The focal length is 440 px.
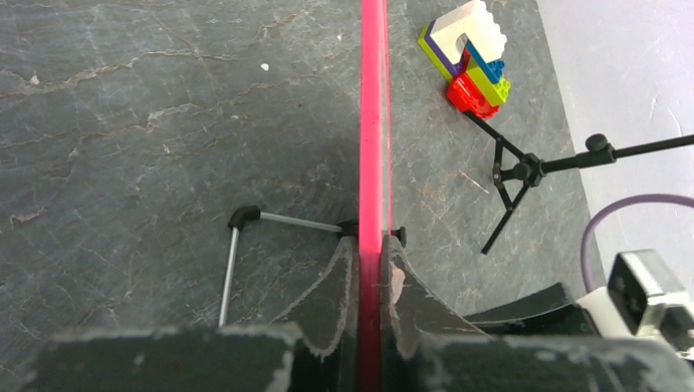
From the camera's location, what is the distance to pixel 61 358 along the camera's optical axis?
0.034 m

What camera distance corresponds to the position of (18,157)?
0.819 ft

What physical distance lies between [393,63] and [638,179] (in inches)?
22.79

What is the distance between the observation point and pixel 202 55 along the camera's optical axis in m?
0.328

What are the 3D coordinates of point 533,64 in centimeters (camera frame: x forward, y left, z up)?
(72.6, -32.4, 22.8)

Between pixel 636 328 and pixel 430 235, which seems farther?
pixel 430 235

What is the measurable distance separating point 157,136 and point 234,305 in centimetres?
12.9

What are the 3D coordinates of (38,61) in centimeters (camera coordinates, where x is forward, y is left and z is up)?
(26.1, 17.8, 7.8)

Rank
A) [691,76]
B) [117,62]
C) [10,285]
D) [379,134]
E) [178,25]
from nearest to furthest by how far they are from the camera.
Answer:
[379,134]
[10,285]
[117,62]
[178,25]
[691,76]

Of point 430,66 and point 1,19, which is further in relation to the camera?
point 430,66

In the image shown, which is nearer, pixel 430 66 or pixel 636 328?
pixel 636 328

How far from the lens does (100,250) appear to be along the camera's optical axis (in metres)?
0.269

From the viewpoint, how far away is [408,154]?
46.7cm

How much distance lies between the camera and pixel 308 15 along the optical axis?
0.402 metres

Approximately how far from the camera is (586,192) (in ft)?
2.654

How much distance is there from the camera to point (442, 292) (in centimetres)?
47.3

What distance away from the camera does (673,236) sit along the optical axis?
0.742 meters

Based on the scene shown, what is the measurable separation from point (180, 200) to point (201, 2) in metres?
0.152

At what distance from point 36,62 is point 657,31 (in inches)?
33.42

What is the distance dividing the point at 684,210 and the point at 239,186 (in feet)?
2.562

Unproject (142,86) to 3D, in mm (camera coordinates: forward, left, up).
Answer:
(297, 136, 73)

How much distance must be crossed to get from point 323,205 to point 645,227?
0.698m

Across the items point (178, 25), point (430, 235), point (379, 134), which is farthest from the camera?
point (430, 235)
